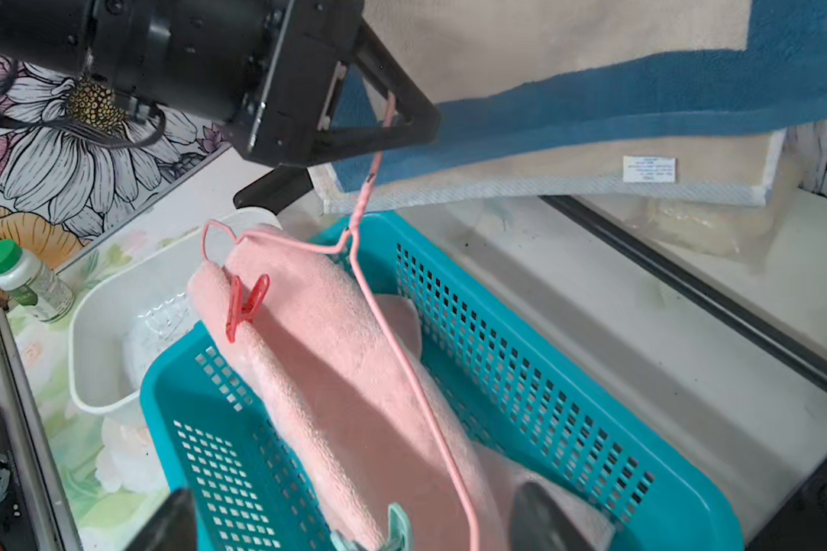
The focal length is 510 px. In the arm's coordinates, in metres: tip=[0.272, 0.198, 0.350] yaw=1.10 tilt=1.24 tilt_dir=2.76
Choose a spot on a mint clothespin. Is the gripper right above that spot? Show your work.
Mint clothespin: pixel (400, 543)
Where the gripper would land: below the picture
Error right in the picture ≈ -0.029 m
Error up in the picture ≈ 0.042 m
Picture right, in the arm's axes = (cos(yaw), sin(yaw)) = (cos(1.10), sin(1.10)) = (0.454, 0.891)
Picture up, in the arm's axes = (-sin(yaw), cos(yaw)) = (-0.891, 0.454)
Move = error right × picture right + error up × picture up = -0.029 × (0.454, 0.891) + 0.042 × (-0.891, 0.454) = (-0.051, -0.007) m
Target = tip + move = (0.272, 0.198) + (-0.051, -0.007) = (0.221, 0.191) m
Length of the move = √((-0.051)² + (-0.007)²) = 0.051 m
Lined up (within 0.02 m)? 0.051 ≥ 0.02, so no
